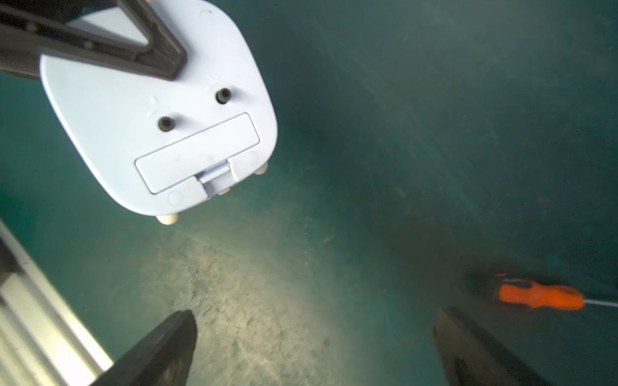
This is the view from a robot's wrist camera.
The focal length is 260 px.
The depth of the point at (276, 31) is 12.9 inches.
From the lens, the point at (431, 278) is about 10.4 inches away.
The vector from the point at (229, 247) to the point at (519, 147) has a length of 13.3 inches.
